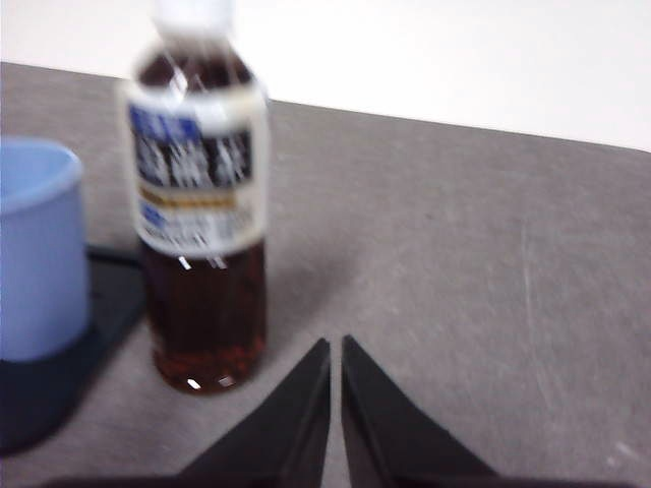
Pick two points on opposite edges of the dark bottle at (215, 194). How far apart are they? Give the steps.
True size ≈ 6.0 cm
Opposite edges: (131, 204), (268, 188)
Size in the image = √((268 - 131)² + (204 - 188)²) = 138 px
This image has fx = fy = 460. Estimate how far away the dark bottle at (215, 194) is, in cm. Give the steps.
Depth = focal length · true size / size in the image = 460 · 6.0 / 138 = 20.0 cm
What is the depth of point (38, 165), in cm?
26.1
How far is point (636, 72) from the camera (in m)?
0.62
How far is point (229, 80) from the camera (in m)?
0.18
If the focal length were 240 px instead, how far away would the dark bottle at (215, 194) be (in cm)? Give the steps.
Depth = focal length · true size / size in the image = 240 · 6.0 / 138 = 10.4 cm
